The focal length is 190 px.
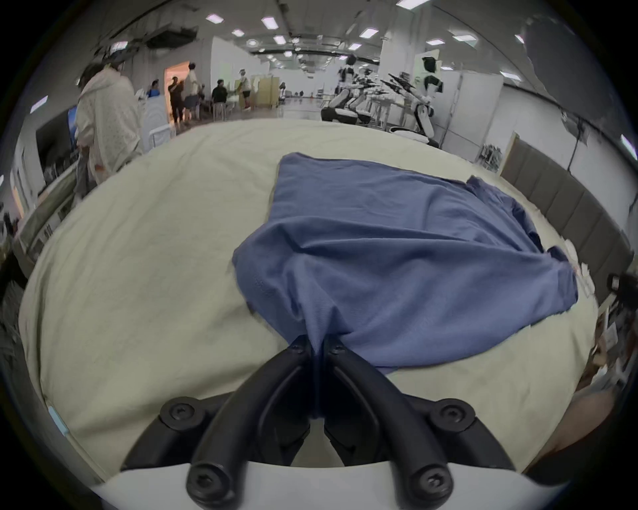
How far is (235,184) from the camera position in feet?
0.77

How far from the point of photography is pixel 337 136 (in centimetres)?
50.5

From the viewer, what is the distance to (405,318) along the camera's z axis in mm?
142

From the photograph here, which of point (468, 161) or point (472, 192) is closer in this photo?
point (472, 192)

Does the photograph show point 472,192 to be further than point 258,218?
Yes

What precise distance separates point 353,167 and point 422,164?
27.5cm

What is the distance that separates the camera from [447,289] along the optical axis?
159 mm

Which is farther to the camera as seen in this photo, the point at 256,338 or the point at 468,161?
the point at 468,161

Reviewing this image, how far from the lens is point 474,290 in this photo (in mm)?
158

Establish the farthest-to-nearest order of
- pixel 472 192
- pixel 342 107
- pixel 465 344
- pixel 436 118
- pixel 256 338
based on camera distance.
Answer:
pixel 342 107 > pixel 436 118 > pixel 472 192 > pixel 465 344 > pixel 256 338

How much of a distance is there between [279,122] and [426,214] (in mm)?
742

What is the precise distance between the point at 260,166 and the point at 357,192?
16.6cm

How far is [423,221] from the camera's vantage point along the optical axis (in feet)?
0.69

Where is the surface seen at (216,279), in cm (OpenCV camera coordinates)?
(-7.8, 1.8, 12.9)

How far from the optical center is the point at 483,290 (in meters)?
0.16

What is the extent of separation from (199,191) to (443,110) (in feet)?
13.58

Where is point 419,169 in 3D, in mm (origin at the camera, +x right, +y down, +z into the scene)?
(243, -209, 385)

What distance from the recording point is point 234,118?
4.04 metres

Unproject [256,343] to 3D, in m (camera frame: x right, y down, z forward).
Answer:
(-0.039, 0.054, 0.104)

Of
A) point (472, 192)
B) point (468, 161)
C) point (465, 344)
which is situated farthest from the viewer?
point (468, 161)

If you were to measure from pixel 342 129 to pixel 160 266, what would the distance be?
0.75m

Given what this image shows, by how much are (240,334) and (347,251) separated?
11.3cm

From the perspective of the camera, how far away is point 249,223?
0.18 m
